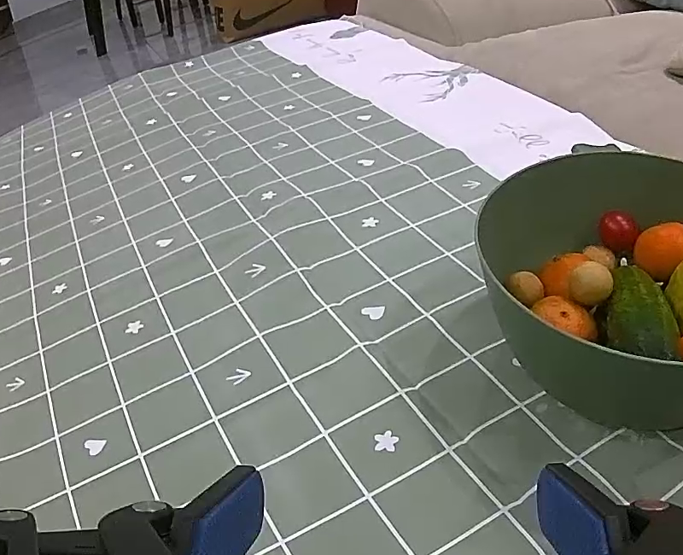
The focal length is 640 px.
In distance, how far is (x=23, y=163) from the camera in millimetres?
741

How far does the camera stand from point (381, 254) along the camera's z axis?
0.463m

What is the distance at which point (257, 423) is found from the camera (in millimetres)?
353

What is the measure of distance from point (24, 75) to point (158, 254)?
300.4cm

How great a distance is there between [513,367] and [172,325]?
233 mm

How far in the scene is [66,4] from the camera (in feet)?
13.423

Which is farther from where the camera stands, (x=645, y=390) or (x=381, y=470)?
(x=381, y=470)

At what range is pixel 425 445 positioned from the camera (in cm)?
32.3

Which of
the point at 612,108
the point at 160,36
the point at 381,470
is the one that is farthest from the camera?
the point at 160,36

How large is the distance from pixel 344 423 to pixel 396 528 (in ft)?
0.235

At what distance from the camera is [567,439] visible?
0.309m

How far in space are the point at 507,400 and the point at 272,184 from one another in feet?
1.036

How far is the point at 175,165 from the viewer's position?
25.25 inches

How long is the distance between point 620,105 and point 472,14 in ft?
1.232

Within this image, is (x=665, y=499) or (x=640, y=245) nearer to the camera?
(x=665, y=499)

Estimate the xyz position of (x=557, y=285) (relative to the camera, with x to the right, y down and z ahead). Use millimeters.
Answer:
(127, 4, 359)

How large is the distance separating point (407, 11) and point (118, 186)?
585 mm

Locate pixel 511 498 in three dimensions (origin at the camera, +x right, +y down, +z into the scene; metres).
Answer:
(0.082, 0.107, 0.289)

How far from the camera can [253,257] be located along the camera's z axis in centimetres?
48.1

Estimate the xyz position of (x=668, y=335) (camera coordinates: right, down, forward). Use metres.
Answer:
(0.147, 0.024, 0.260)

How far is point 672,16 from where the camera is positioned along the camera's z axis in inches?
34.16

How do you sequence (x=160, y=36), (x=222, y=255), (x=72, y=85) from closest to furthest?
(x=222, y=255) < (x=72, y=85) < (x=160, y=36)

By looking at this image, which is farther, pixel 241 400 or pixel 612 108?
pixel 612 108
